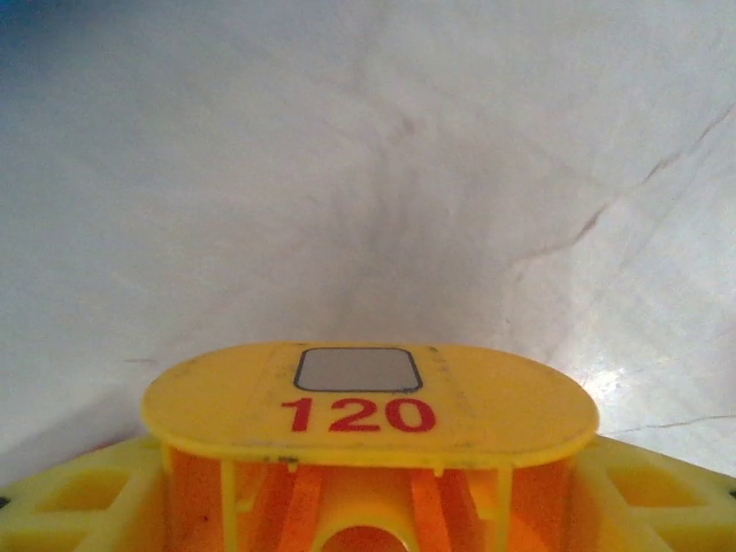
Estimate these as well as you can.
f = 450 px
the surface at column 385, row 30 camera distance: 4.6 in
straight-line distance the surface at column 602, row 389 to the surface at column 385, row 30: 4.4 in
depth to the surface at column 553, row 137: 4.6 in
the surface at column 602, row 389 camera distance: 4.8 in
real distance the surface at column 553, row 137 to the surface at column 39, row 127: 5.4 in
